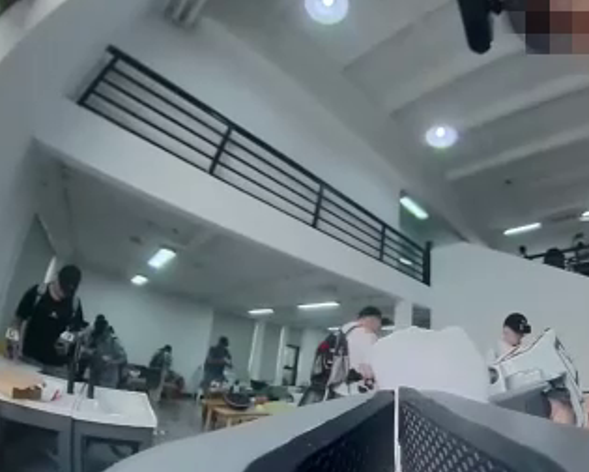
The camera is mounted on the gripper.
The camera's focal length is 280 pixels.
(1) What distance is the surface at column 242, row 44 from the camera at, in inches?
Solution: approx. 151.1 in
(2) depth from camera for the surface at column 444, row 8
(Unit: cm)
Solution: approx. 329.9 cm
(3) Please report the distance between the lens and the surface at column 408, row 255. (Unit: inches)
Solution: approx. 208.3 in
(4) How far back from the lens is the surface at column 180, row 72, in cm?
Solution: approx. 338.8 cm
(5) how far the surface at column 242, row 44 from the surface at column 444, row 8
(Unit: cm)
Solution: approx. 308.1 cm
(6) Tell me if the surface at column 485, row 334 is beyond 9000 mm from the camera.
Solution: no
